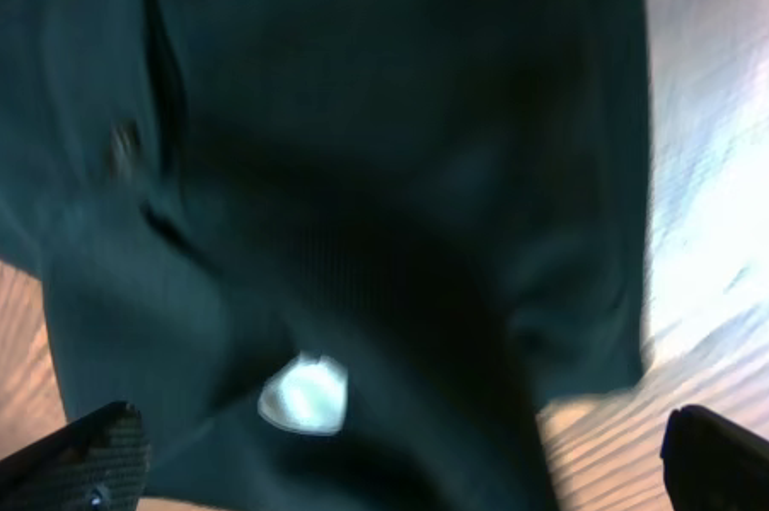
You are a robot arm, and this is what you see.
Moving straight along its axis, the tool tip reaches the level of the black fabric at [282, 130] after 108 mm.
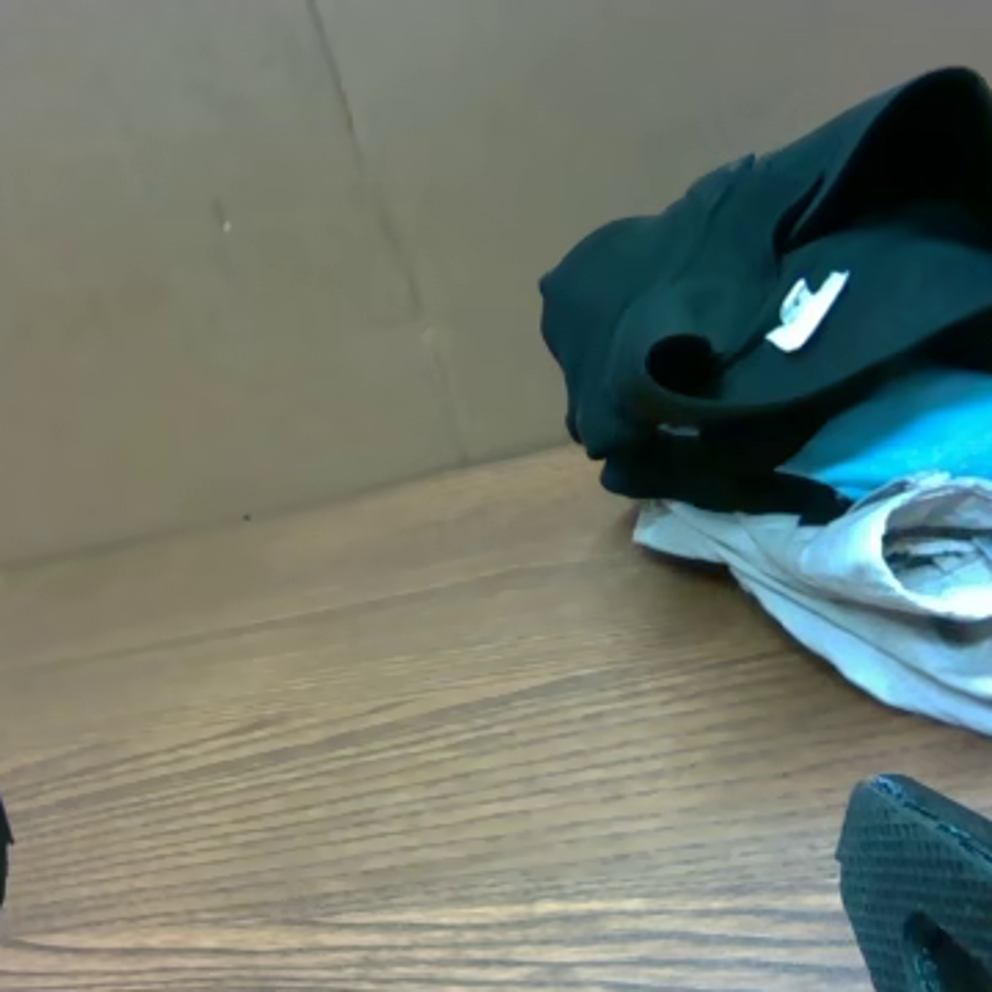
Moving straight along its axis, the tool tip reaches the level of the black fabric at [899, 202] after 251 mm.
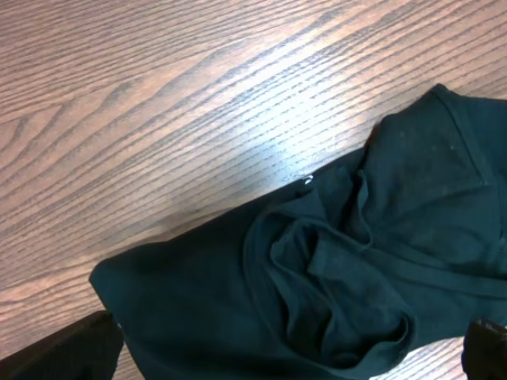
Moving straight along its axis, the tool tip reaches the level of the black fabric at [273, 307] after 133 mm.
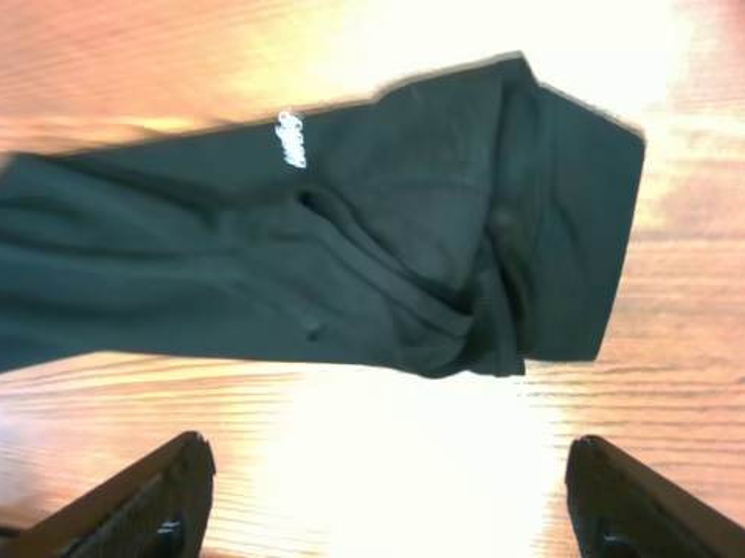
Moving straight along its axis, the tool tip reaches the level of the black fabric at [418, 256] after 242 mm.
